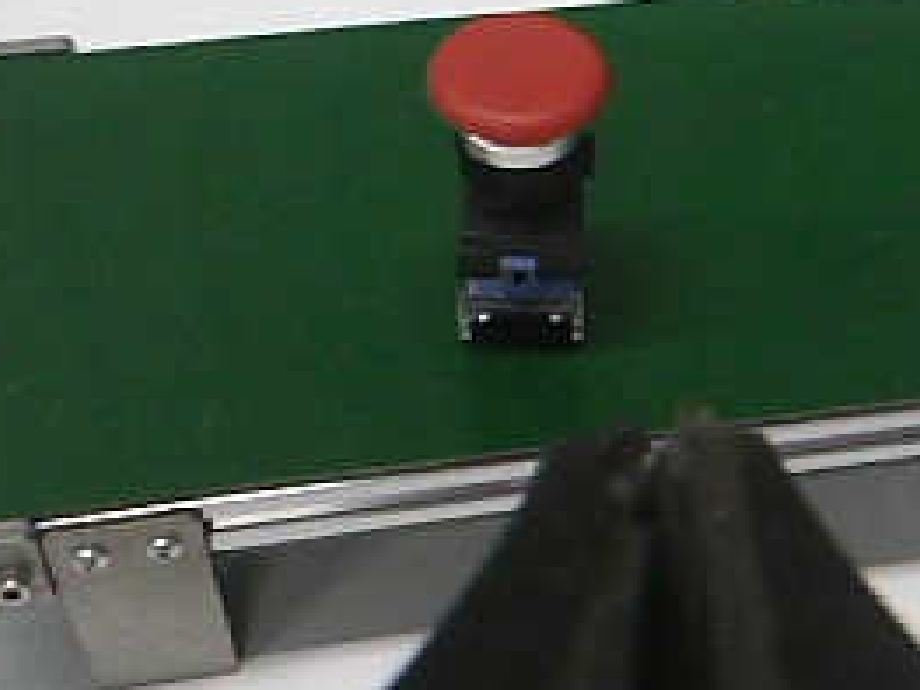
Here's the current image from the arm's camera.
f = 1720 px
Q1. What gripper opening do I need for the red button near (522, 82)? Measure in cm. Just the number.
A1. 3.9

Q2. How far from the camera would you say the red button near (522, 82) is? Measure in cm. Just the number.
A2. 36.5

